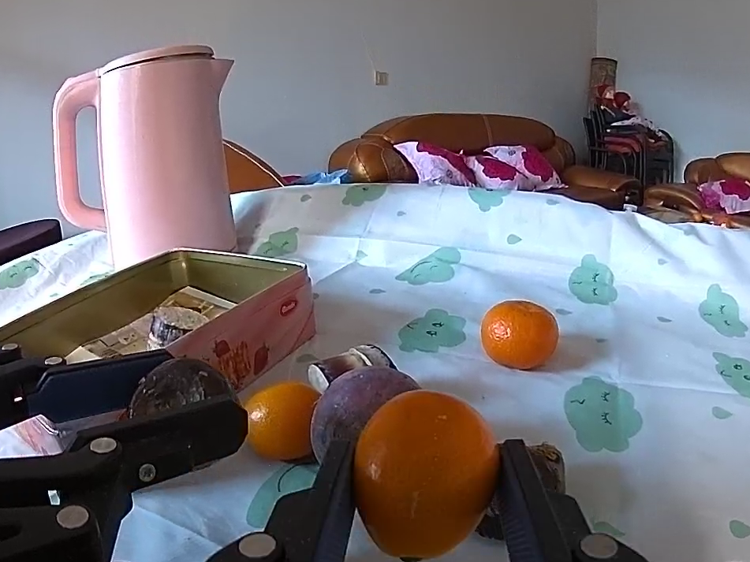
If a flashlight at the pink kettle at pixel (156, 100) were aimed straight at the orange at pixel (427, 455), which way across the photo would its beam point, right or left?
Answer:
Right
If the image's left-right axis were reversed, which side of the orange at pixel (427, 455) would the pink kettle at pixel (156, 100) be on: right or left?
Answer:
Right
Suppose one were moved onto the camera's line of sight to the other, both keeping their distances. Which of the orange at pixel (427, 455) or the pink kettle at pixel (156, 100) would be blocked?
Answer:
The pink kettle
